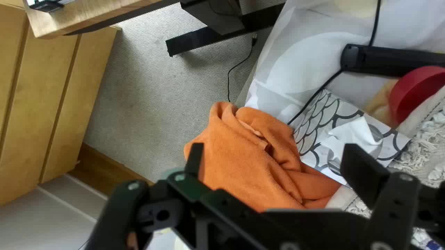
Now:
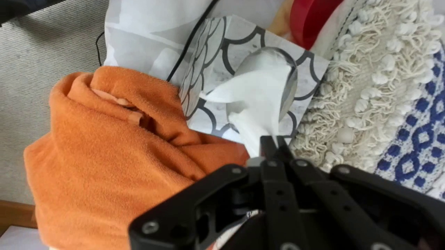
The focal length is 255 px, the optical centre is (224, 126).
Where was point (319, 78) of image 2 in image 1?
[399, 148]
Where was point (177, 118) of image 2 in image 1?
[289, 151]
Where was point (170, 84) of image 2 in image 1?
[289, 127]
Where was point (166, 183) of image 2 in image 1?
[272, 192]
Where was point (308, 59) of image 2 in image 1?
[392, 134]
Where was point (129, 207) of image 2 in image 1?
[245, 201]
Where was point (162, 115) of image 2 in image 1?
[280, 147]
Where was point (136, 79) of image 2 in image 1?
[268, 120]
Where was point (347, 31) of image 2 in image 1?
[432, 118]
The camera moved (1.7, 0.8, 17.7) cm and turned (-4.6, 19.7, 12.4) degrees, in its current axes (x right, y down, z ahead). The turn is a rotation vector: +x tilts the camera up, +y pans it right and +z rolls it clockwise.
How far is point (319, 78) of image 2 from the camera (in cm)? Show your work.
In image 1: (399, 148)
Lens distortion: small
Without the rotation = (399, 148) rotated by (4.6, -19.7, -12.4) degrees = (290, 102)
Shift in x = 290 − 319 = -29 px
Pixels from centre = 290 − 224 = 66 px
Depth = (focal length × move right − pixels from centre × move ahead) / shift = (255 × 1.7 − 66 × 17.7) / (-29) = (433.5 − 1168.2) / (-29) = -734.7 / (-29) = 25.3 cm
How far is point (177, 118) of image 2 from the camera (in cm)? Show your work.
In image 1: (289, 151)
Lens distortion: small
Without the rotation = (289, 151) rotated by (4.6, -19.7, -12.4) degrees = (202, 125)
Shift in x = 202 − 177 = 25 px
Pixels from centre = 202 − 224 = -22 px
Depth = (focal length × move right − pixels from centre × move ahead) / shift = (255 × 1.7 − (-22) × 17.7) / 25 = (433.5 − (-389.4)) / 25 = 822.9 / 25 = 32.9 cm
